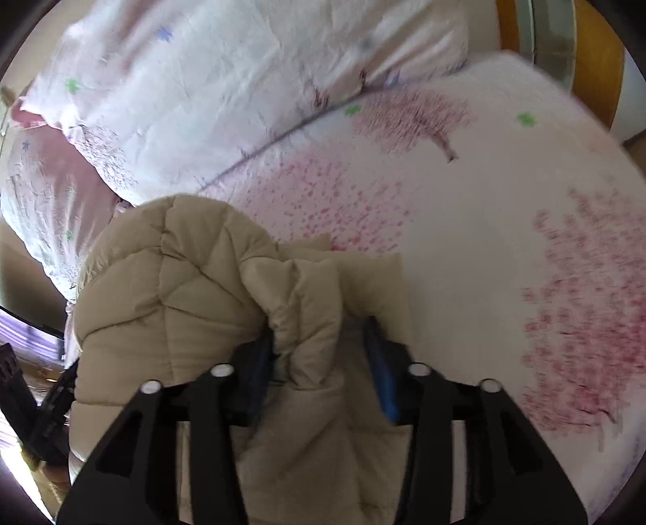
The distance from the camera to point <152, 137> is 23.1 cm.
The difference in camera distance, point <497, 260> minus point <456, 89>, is -7.5 cm.
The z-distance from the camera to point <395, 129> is 22.4 cm.
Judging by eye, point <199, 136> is 24.7 cm from the camera.
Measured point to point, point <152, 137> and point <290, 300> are 29.7 cm apart.
